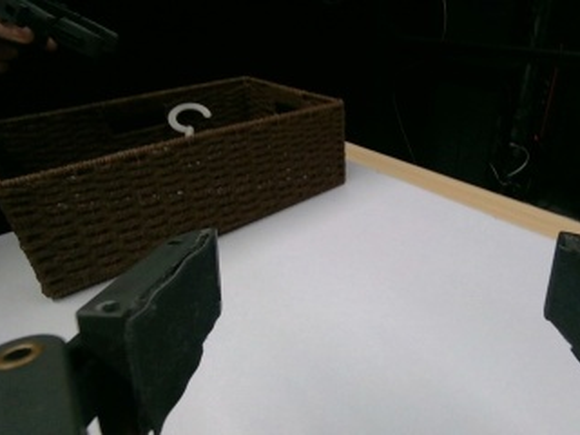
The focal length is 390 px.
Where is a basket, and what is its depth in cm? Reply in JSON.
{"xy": [185, 198], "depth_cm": 42.0}
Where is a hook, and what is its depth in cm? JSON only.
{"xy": [185, 116], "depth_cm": 63.0}
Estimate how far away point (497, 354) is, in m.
0.305
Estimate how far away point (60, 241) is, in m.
0.360
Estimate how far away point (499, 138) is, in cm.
159.8
